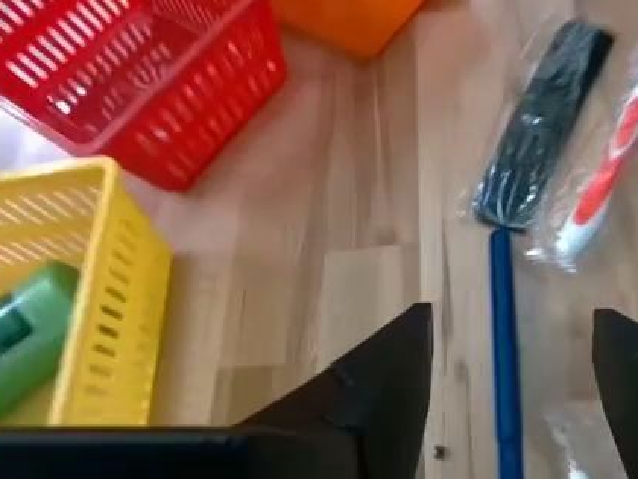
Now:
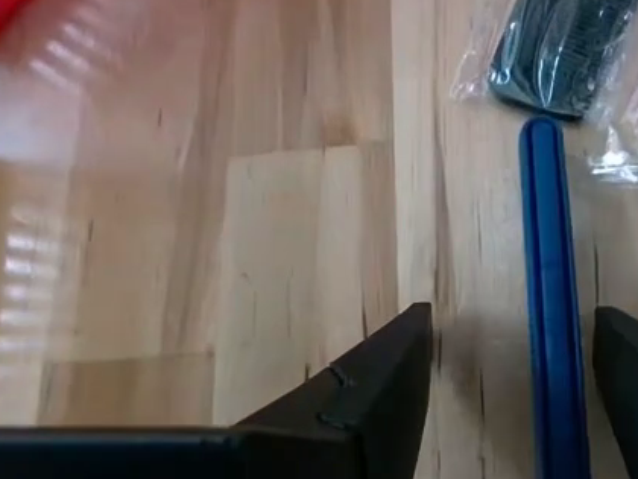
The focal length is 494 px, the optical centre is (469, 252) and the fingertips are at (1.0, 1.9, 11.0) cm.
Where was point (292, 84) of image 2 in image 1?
[361, 210]
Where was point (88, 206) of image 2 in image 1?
[243, 282]
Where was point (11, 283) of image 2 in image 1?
[197, 326]
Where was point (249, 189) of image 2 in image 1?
[336, 272]
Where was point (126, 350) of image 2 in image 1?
[265, 361]
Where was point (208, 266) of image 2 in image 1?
[313, 315]
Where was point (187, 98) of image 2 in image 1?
[301, 219]
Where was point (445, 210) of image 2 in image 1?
[448, 286]
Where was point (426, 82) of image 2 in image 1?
[438, 209]
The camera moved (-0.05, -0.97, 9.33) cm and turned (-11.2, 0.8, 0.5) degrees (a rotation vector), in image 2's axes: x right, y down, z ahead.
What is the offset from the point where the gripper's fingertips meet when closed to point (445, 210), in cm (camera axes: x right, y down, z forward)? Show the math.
In image 1: (448, 286)
Lens distortion: too large to triangulate
Depth by eye ~ 12.2 cm
Right of the camera = (x - centre x) * depth / focal length = (445 - 469) * 12.2 / 494 = -0.6 cm
Down from the camera = (y - centre y) * depth / focal length = (210 - 252) * 12.2 / 494 = -1.0 cm
From the fingertips = (right, down, depth) - fingertips = (-0.6, -1.0, 12.2) - (1.0, 1.9, 11.0) = (-1.6, -2.9, 1.2) cm
Between the fingers? no
